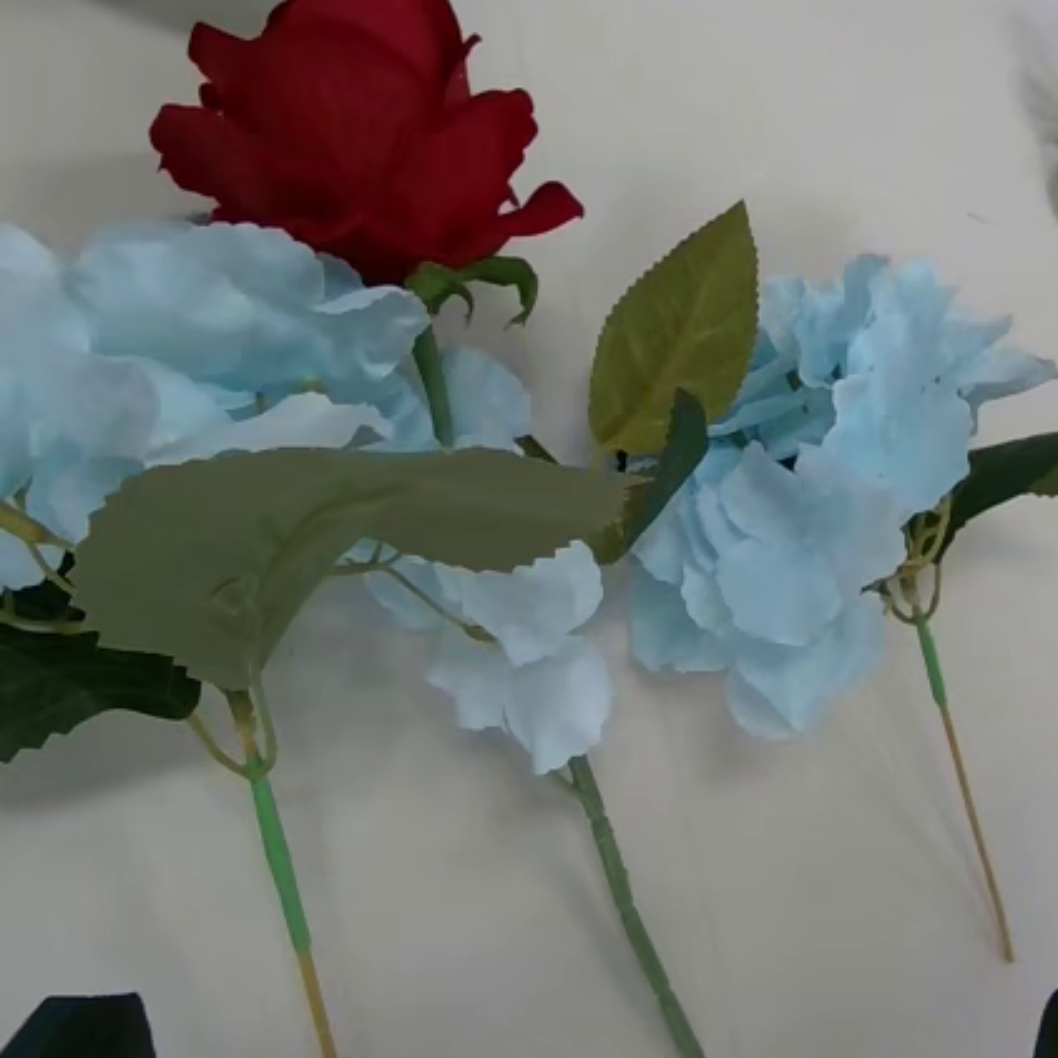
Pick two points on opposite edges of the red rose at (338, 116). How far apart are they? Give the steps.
Actual size: about 5.9 cm
Edges: (284, 2), (411, 268)
Apparent size = sqrt((411 - 284)^2 + (268 - 2)^2) = 295 px
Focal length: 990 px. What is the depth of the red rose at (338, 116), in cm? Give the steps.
Depth = focal length * actual size / apparent size = 990 * 5.9 / 295 = 19.8 cm
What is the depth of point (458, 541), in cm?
17.8
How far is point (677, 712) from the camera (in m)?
0.317
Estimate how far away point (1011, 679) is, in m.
0.413
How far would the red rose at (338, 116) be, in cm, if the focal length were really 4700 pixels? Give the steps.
Depth = focal length * actual size / apparent size = 4700 * 5.9 / 295 = 94.0 cm
